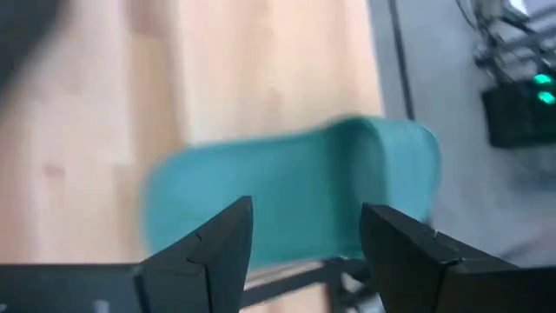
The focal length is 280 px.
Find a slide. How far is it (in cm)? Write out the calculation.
Pixel: (296, 191)
Endpoints: (282, 135), (302, 259)
Apparent size = sqrt((302 - 282)^2 + (259 - 135)^2) = 126 px
Real size ≈ 8.6 cm
Depth = focal length * real size / apparent size = 280 * 8.6 / 126 = 19.1 cm
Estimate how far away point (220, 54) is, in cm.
21.0
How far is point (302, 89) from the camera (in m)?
0.242
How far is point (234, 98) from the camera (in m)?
0.211
